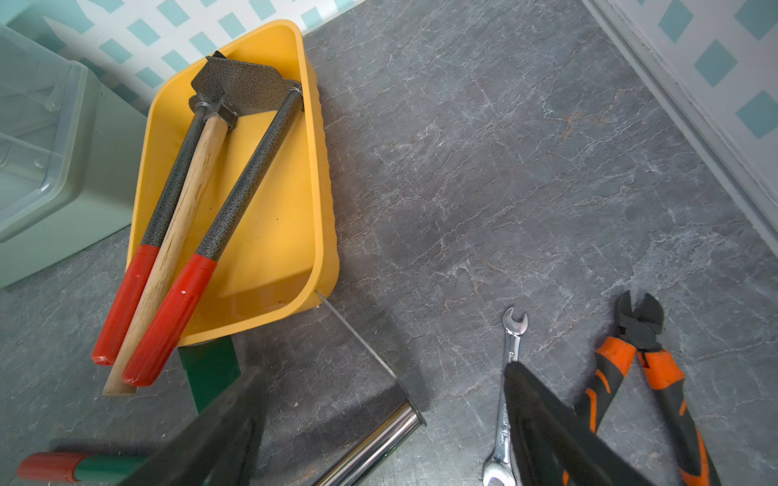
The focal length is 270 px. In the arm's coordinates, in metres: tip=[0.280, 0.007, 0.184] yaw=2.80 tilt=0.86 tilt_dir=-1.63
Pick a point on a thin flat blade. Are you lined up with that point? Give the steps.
Thin flat blade: pixel (345, 322)
Where the gripper would land if lowered vertically: (441, 360)
Gap right in the picture ~ -0.099 m
Gap up in the picture ~ 0.033 m
Picture right, in the arm's axes = (cos(yaw), sin(yaw)) = (cos(2.80), sin(2.80)) = (-0.942, 0.335)
Picture up, in the arm's axes = (-sin(yaw), cos(yaw)) = (-0.335, -0.942)
Move = gap right * picture right + gap up * picture up = -0.099 * (-0.942, 0.335) + 0.033 * (-0.335, -0.942) = (0.082, -0.064) m
Target = tip + move = (0.280, 0.007) + (0.082, -0.064) = (0.362, -0.057) m
Distance to move = sqrt(0.082**2 + (-0.064)**2) = 0.104 m
Lined up (within 0.02 m)? 0.104 >= 0.02, so no
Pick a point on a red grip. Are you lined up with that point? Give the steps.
Red grip: pixel (168, 331)
Where the gripper would land if lowered vertically: (441, 360)
Gap right in the picture ~ -0.228 m
Gap up in the picture ~ 0.022 m
Picture right, in the arm's axes = (cos(yaw), sin(yaw)) = (cos(2.80), sin(2.80)) = (-0.942, 0.335)
Picture up, in the arm's axes = (-sin(yaw), cos(yaw)) = (-0.335, -0.942)
Move = gap right * picture right + gap up * picture up = -0.228 * (-0.942, 0.335) + 0.022 * (-0.335, -0.942) = (0.207, -0.097) m
Target = tip + move = (0.280, 0.007) + (0.207, -0.097) = (0.487, -0.090) m
Distance to move = sqrt(0.207**2 + (-0.097)**2) = 0.229 m
Lined up (within 0.02 m)? 0.229 >= 0.02, so no
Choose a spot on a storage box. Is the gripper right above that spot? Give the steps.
Storage box: pixel (274, 236)
Where the gripper would land if lowered vertically: (441, 360)
Gap right in the picture ~ -0.198 m
Gap up in the picture ~ 0.131 m
Picture right, in the arm's axes = (cos(yaw), sin(yaw)) = (cos(2.80), sin(2.80)) = (-0.942, 0.335)
Picture up, in the arm's axes = (-sin(yaw), cos(yaw)) = (-0.335, -0.942)
Move = gap right * picture right + gap up * picture up = -0.198 * (-0.942, 0.335) + 0.131 * (-0.335, -0.942) = (0.143, -0.190) m
Target = tip + move = (0.280, 0.007) + (0.143, -0.190) = (0.423, -0.183) m
Distance to move = sqrt(0.143**2 + (-0.190)**2) = 0.238 m
Lined up (within 0.02 m)? 0.238 >= 0.02, so no
